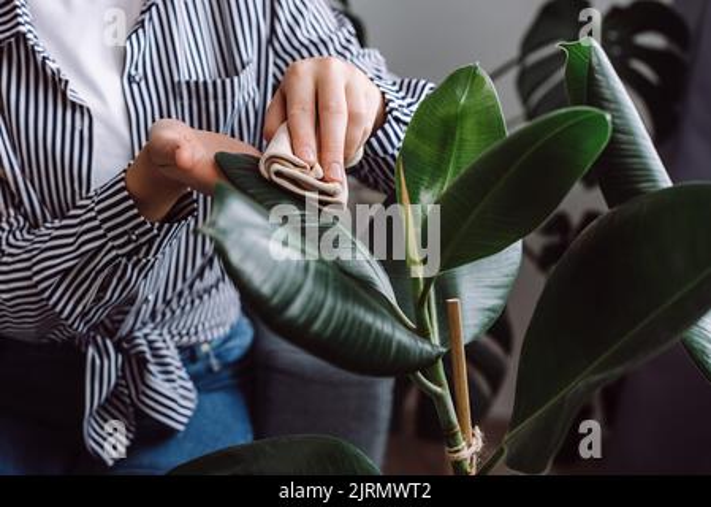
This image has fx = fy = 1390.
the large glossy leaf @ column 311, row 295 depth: 103 centimeters
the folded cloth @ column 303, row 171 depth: 125 centimeters
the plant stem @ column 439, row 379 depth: 125 centimeters
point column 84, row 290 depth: 169 centimeters
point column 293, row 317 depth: 102 centimeters
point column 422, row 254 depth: 121 centimeters
